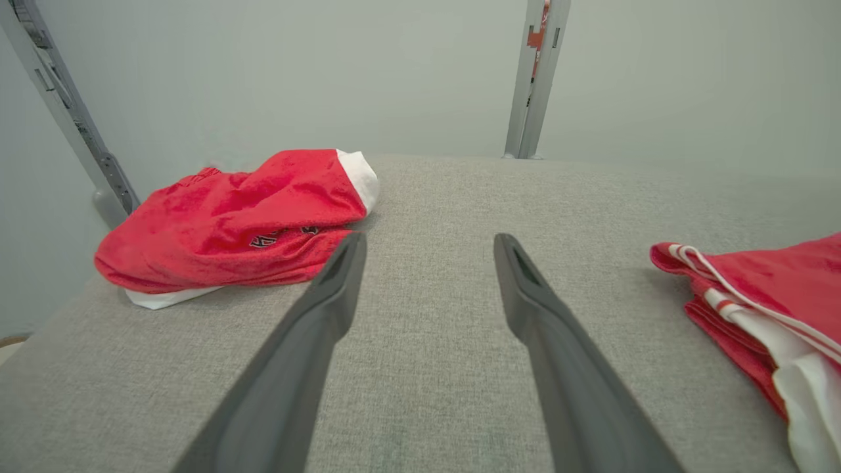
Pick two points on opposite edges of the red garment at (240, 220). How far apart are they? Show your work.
True span ≈ 20.2 cm
Edge pixels: (114, 230), (368, 211)
Apparent span = √((368 - 114)² + (230 - 211)²) = 255 px
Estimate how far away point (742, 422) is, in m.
0.159
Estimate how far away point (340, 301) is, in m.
0.081
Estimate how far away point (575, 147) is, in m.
0.737
